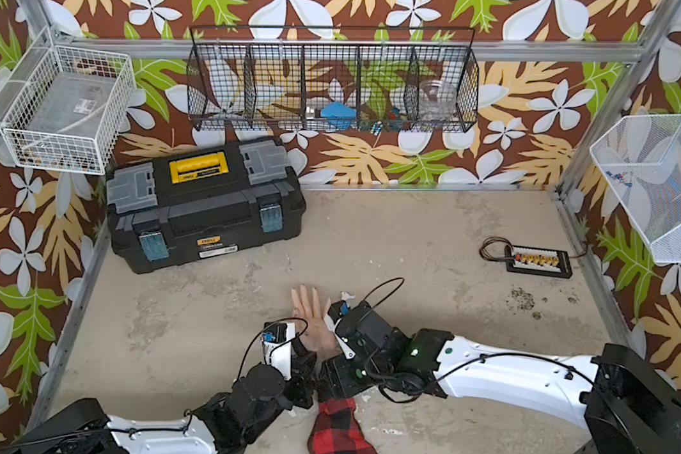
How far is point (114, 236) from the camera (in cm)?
96.4
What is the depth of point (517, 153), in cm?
119.0
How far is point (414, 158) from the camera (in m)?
1.20
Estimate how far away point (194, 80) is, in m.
1.00
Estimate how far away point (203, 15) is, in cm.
91.2
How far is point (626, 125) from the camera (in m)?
1.03
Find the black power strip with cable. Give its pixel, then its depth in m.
(539, 261), 1.070 m
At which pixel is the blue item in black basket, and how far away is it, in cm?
(340, 116), 95.8 cm
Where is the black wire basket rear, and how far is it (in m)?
(262, 79), 0.995 m
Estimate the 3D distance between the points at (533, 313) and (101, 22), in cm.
106.7
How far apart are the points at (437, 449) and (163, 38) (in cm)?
94.7
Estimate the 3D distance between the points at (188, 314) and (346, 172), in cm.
54.4
